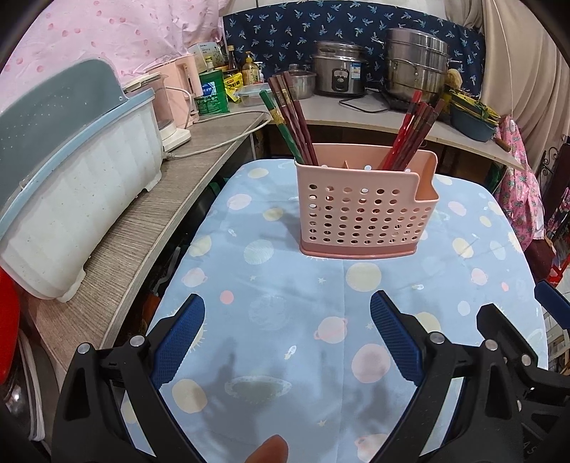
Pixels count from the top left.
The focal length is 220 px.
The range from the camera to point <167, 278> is 52.2 cm.
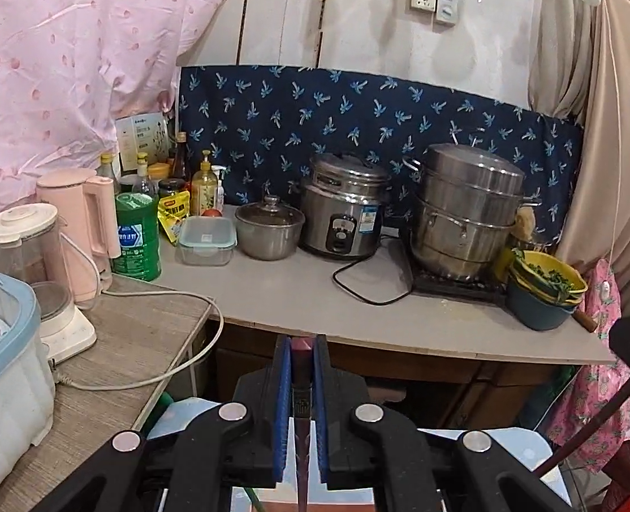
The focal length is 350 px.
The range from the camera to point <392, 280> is 91.1 cm.
